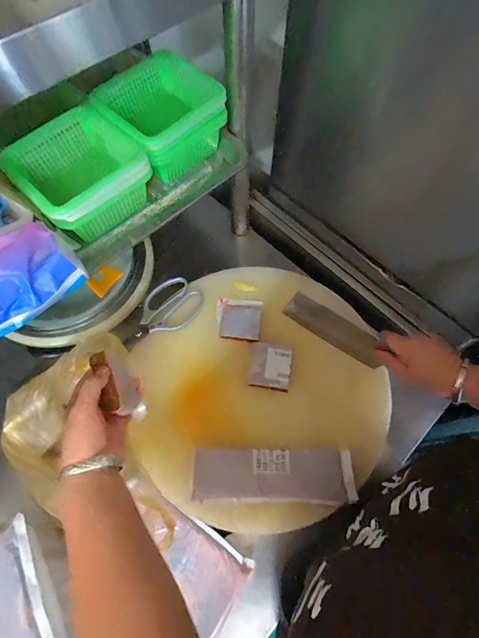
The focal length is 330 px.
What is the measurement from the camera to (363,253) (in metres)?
0.604

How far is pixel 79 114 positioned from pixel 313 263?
461 millimetres

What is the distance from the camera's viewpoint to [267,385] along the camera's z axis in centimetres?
49.6

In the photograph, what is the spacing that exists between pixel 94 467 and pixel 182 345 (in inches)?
10.17

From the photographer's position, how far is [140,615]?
254 millimetres

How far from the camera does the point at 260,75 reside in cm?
55.7

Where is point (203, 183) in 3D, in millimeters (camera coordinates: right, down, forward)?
(-54, -204, 489)

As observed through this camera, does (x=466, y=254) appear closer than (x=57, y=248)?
No

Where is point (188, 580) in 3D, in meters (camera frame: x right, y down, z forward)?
(-0.071, 0.360, 0.450)

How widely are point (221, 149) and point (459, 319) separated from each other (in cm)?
47.9

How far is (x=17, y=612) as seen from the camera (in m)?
0.360

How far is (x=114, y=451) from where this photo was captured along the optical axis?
0.457m

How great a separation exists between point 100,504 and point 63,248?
0.265m

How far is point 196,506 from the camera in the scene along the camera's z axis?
17.53 inches

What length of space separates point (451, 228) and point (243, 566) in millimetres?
552

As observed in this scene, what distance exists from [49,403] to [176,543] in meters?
0.268

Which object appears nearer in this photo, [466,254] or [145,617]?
[145,617]

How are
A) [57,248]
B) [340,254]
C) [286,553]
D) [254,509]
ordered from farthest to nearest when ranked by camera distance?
[340,254] → [286,553] → [254,509] → [57,248]

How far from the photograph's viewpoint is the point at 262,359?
52.0 centimetres

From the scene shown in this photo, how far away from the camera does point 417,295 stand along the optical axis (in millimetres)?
572

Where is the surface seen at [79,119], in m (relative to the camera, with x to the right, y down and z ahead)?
(-0.217, -0.270, 0.442)

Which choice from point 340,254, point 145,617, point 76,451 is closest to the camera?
point 145,617

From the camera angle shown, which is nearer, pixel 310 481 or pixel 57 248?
pixel 57 248
